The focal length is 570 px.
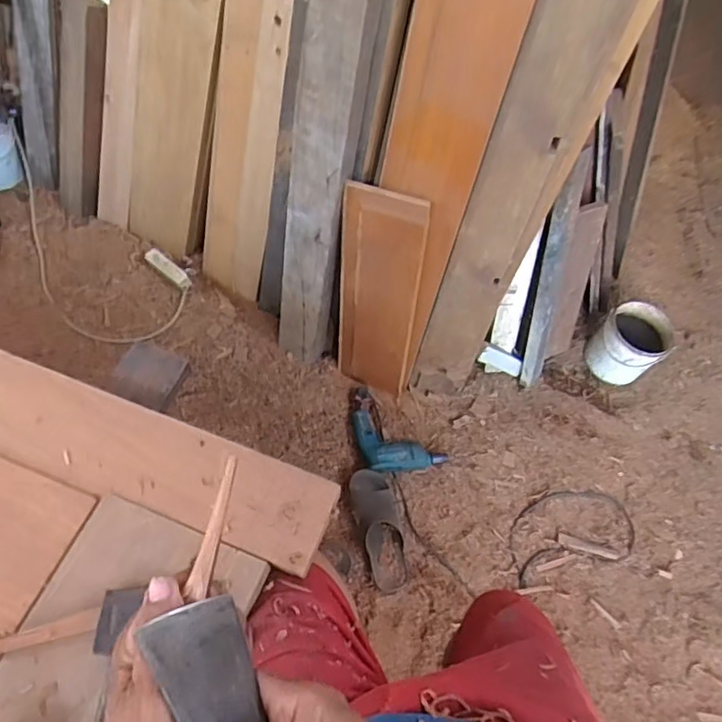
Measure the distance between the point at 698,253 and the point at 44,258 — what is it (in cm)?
206.2

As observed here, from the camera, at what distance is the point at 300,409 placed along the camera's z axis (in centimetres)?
149.7

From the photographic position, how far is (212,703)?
0.28 m

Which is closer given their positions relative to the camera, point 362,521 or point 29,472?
point 29,472

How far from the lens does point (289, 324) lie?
58.72 inches

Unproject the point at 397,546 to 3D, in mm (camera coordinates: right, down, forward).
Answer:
(86, 431, 1322)

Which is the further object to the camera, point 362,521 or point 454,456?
point 454,456

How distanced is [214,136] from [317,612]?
1228mm

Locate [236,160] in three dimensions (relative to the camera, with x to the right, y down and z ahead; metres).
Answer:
(-0.317, -0.511, 1.453)

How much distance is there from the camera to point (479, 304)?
131.2 centimetres

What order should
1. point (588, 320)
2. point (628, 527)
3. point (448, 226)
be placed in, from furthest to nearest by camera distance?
1. point (588, 320)
2. point (628, 527)
3. point (448, 226)

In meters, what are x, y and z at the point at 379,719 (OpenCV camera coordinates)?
(0.017, 0.321, 0.511)

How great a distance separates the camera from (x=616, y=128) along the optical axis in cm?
126.8

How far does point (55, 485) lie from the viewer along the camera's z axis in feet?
2.13

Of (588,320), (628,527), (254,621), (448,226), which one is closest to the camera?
(254,621)

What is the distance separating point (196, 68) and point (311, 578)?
4.019 ft

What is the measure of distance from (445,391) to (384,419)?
189 mm

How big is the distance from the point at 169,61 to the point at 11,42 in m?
0.70

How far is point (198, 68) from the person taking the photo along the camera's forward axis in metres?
1.35

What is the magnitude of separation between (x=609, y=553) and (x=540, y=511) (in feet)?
0.62

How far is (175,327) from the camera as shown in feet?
5.22

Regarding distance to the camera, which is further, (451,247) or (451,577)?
(451,577)

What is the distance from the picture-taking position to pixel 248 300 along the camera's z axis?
66.14 inches
